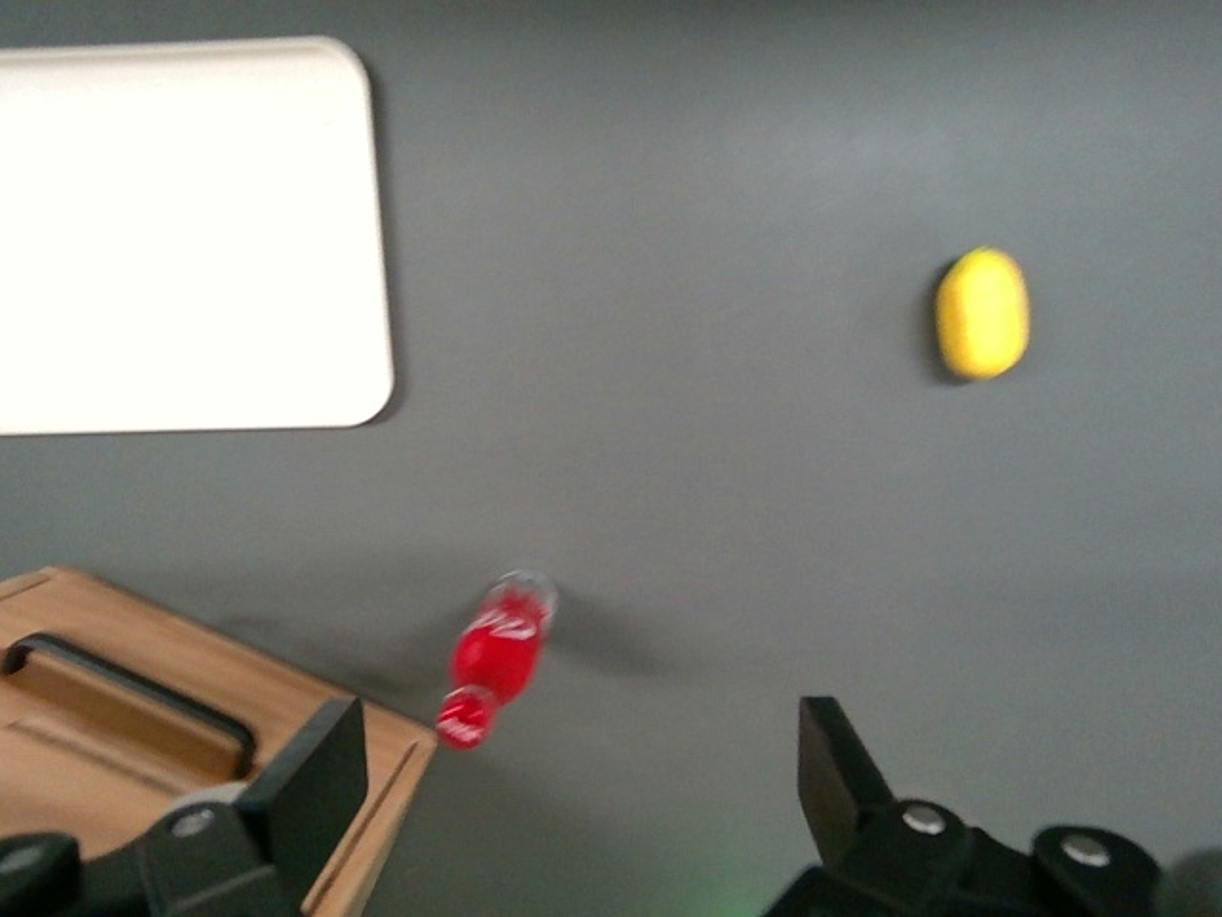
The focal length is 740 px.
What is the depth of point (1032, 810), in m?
0.61
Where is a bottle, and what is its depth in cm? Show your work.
Location: (493, 660)
Opposite edges: (459, 645), (532, 673)
Size in pixels = sqrt((532 - 459)^2 + (673 - 645)^2) = 78 px
Physical size: about 5.0 cm
Depth = focal length * physical size / size in pixels = 740 * 5.0 / 78 = 47.4 cm
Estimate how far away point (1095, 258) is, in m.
0.52
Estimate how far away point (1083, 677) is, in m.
0.58
